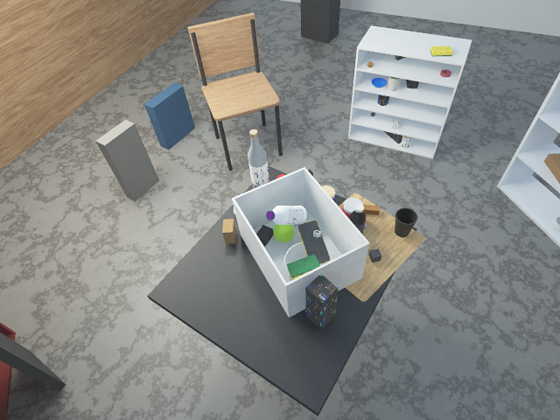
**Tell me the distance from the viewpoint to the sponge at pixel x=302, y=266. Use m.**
Roughly 1.29 m

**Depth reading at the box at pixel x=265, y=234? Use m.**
Roughly 1.45 m

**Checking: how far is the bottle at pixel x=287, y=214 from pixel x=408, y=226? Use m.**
Roughly 0.46 m

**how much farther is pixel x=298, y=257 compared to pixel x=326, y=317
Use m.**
Roughly 0.21 m

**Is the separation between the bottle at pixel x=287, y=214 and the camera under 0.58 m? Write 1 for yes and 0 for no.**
0

